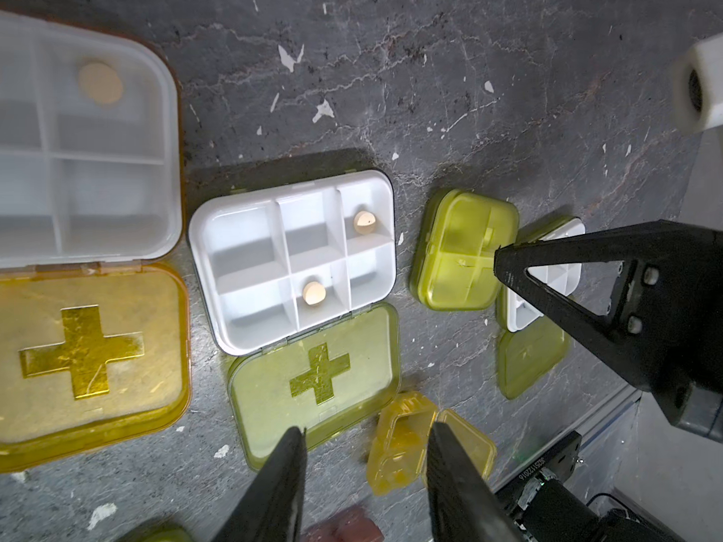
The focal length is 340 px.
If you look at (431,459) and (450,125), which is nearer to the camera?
(431,459)

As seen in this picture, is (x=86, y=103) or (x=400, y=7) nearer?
(x=86, y=103)

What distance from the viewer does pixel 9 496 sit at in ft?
0.45

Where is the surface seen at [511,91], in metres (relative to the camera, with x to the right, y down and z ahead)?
(0.095, -0.107, 0.208)

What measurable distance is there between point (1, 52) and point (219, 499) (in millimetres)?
197

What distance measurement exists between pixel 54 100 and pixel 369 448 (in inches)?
9.37

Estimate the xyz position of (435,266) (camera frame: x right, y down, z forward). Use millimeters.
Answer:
(43, -3, 196)

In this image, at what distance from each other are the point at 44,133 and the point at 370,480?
234 millimetres

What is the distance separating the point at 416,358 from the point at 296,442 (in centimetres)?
16.3

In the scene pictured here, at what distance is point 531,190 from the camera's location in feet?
0.82

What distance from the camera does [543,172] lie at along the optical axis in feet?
0.82

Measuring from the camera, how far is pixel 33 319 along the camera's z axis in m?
0.12

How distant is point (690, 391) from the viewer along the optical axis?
118mm

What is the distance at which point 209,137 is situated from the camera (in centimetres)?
13.2

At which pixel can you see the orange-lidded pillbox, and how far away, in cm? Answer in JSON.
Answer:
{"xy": [25, 131], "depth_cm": 10.0}

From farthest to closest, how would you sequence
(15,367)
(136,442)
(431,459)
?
1. (136,442)
2. (15,367)
3. (431,459)

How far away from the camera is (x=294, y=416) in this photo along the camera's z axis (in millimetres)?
192

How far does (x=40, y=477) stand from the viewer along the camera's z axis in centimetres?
13.9
